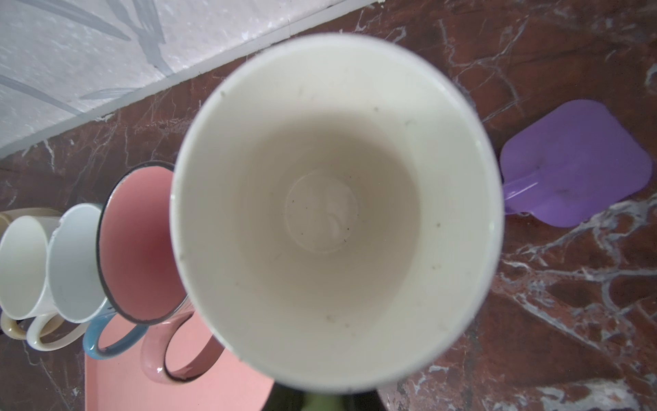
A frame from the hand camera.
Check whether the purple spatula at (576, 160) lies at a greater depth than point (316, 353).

yes

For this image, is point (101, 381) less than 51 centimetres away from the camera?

yes

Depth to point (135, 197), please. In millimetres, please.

148 millimetres

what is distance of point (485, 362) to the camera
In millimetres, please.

176 millimetres

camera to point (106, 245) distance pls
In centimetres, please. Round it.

15 centimetres

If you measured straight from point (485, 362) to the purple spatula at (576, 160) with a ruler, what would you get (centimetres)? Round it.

15 centimetres

